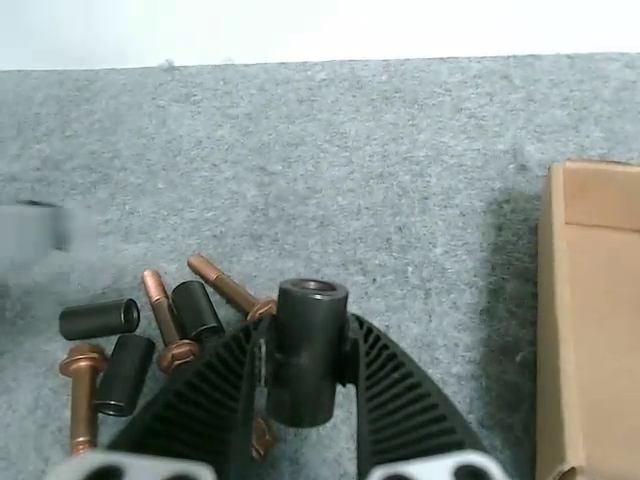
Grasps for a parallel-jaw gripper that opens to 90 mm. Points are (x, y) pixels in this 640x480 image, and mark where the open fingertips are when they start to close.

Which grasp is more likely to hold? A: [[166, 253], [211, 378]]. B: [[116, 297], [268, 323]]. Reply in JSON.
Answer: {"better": "A", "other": "slips"}

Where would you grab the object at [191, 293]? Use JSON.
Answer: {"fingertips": [[171, 254], [210, 380]]}

